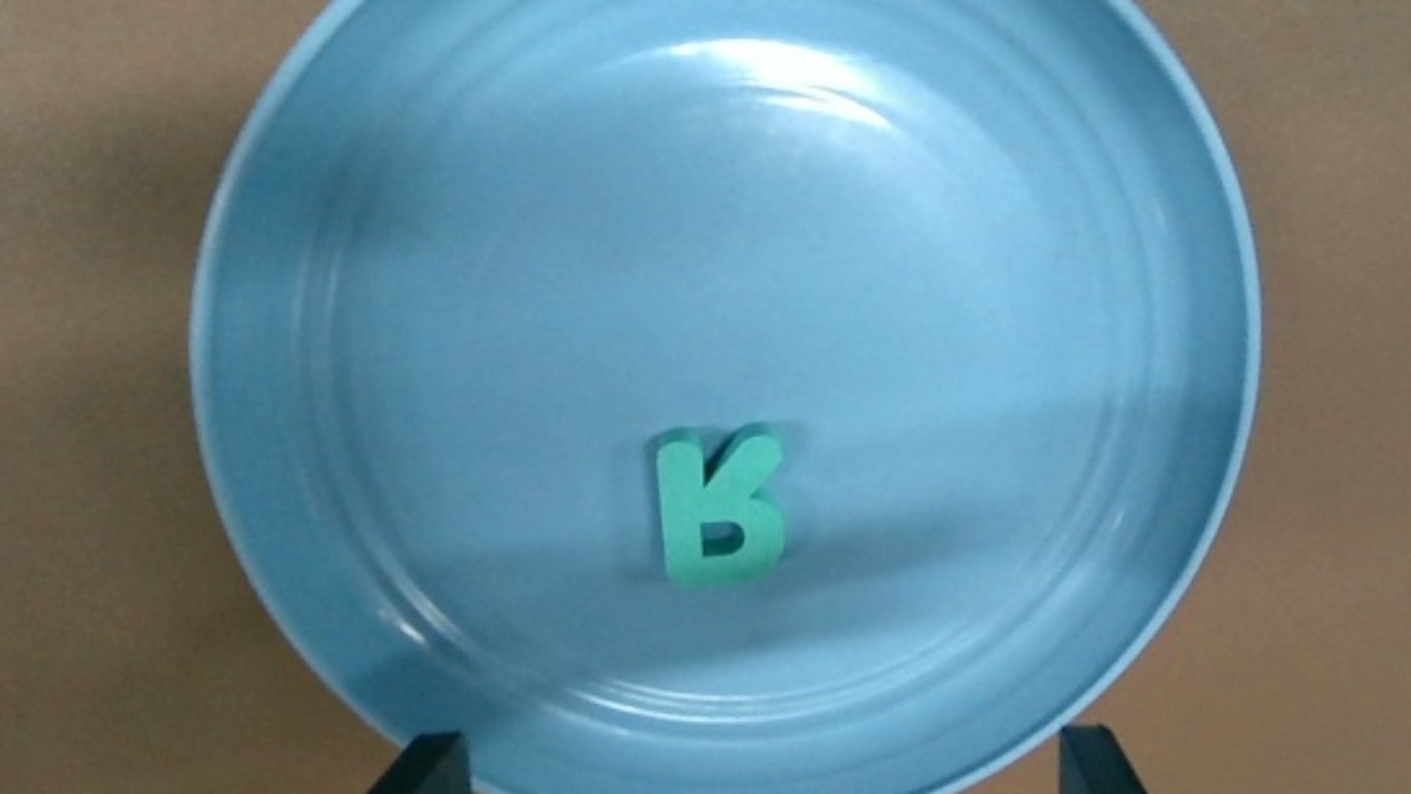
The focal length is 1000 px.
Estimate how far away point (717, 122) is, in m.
0.188
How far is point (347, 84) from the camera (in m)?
0.164
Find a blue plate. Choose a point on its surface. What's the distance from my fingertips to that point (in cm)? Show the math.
Where the fingertips would meet: pixel (766, 741), depth ≈ 16.4 cm
Blue plate: pixel (704, 138), depth ≈ 18.8 cm
Forward = object depth - fingertip depth = 18.8 - 16.4 = 2.4 cm
Right of the fingertips ≈ -1.3 cm
Down from the fingertips ≈ -10.5 cm
Total distance = √(forward² + right² + down²) = √(2.4² + (-1.3)² + (-10.5)²) = 10.8 cm
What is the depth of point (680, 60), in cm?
18.3
